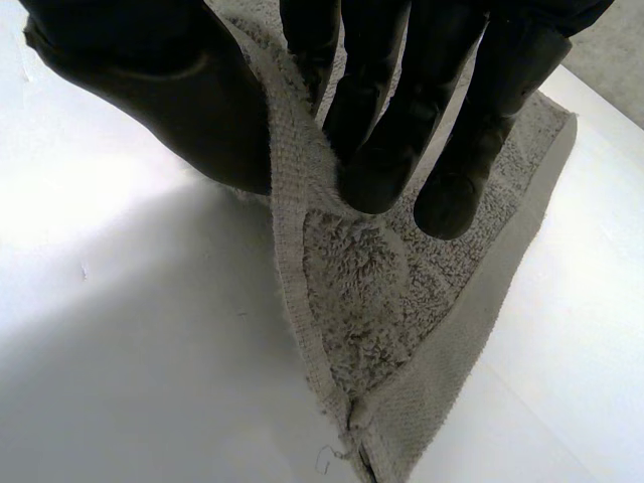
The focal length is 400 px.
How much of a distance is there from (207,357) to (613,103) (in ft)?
2.068

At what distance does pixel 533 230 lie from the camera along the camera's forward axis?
0.231 metres

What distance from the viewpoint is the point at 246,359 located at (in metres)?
0.125

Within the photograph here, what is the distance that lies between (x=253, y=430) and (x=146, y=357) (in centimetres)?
3.7

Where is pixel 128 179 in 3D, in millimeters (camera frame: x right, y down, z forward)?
(-69, -21, 144)

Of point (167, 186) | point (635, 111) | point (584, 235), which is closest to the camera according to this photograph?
point (167, 186)

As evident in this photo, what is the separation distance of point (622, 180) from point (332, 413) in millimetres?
360

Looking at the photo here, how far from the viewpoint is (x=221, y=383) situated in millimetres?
118

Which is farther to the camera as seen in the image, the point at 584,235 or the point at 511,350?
the point at 584,235

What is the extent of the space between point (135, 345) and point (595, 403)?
0.632ft

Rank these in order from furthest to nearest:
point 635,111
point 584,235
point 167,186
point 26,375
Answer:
point 635,111 → point 584,235 → point 167,186 → point 26,375

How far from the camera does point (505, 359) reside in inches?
6.58

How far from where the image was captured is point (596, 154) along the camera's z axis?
0.362 meters

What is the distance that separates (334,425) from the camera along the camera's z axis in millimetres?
124

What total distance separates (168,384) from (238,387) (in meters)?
0.020

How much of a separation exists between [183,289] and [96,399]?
39mm

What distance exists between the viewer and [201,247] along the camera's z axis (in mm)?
139

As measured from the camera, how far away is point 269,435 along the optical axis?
0.115 meters

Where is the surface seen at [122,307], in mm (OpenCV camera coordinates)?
(-59, 21, 119)

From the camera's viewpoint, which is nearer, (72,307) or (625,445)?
(72,307)

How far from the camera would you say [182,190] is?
149 millimetres

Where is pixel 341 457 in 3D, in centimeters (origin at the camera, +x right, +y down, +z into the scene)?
(0.7, 6.7, 12.0)

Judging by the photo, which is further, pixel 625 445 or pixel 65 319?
pixel 625 445
